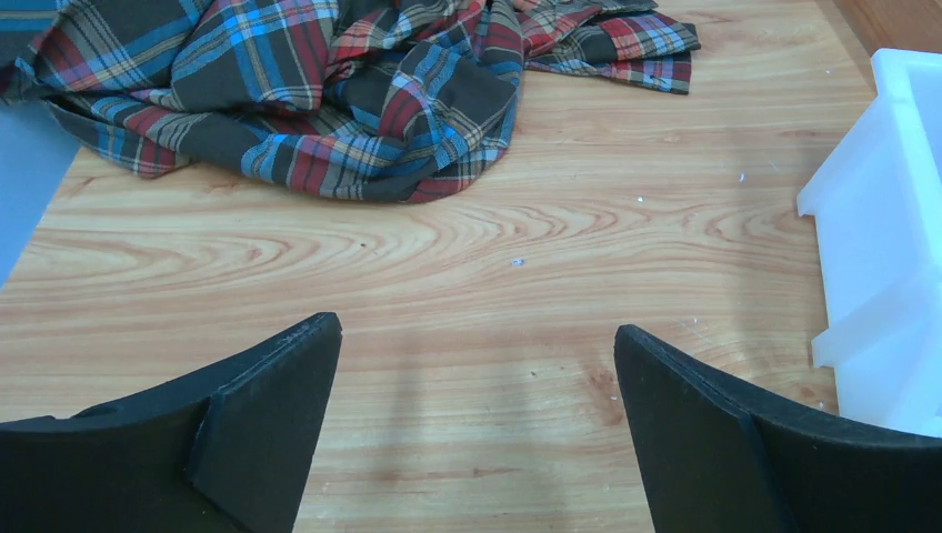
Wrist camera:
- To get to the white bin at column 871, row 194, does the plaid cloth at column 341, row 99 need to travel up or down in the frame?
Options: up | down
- down
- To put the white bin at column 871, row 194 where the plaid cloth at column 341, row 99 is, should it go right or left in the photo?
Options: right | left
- left
